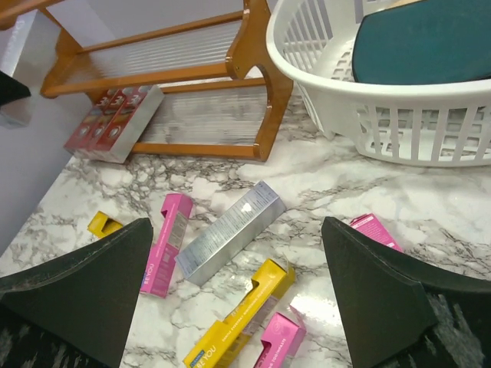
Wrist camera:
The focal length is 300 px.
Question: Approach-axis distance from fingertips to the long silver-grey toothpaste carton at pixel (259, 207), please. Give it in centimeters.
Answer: 16.3cm

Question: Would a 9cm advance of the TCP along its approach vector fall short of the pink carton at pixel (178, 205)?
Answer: yep

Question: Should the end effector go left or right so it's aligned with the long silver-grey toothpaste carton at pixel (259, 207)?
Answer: right

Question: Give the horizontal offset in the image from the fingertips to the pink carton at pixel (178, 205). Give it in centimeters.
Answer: left: 10.2cm

